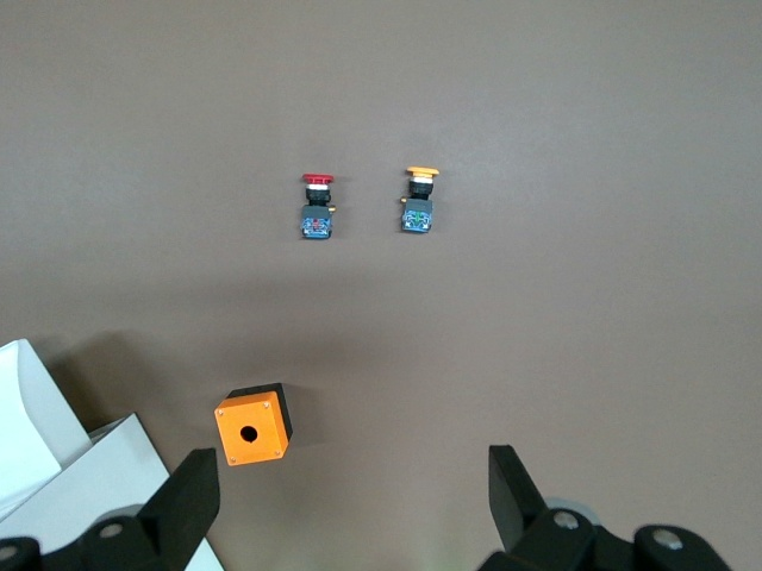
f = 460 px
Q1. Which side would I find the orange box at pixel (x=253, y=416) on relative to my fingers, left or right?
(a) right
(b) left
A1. (b) left

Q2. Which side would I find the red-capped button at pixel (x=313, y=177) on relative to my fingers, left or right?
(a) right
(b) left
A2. (b) left

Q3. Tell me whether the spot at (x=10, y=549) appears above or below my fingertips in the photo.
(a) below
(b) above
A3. (a) below

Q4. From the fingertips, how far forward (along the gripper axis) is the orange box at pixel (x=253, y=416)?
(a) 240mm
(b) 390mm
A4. (b) 390mm

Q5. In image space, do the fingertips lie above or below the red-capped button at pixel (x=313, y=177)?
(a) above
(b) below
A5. (b) below

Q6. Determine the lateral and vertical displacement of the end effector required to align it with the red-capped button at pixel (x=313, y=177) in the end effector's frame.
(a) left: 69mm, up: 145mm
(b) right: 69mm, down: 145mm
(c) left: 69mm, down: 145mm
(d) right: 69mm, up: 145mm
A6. (a) left: 69mm, up: 145mm

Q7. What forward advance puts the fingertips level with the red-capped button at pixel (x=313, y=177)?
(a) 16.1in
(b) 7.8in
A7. (a) 16.1in

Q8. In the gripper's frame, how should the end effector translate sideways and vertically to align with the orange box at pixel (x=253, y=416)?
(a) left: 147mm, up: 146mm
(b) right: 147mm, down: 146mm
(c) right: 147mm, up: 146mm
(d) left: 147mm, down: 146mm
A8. (d) left: 147mm, down: 146mm

